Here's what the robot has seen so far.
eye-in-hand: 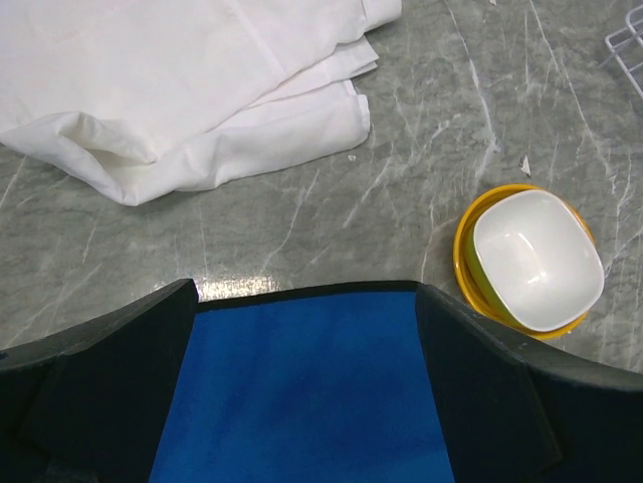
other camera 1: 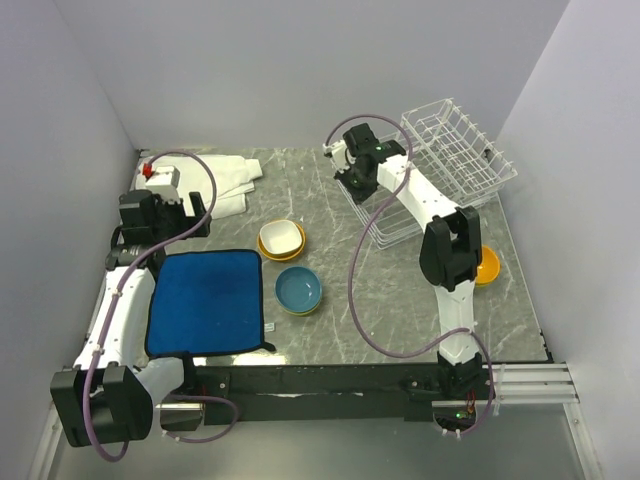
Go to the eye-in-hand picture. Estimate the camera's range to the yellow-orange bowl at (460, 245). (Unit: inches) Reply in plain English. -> It's about 12.2 inches away.
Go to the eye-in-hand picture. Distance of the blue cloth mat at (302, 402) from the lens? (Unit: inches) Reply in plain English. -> About 12.3 inches.
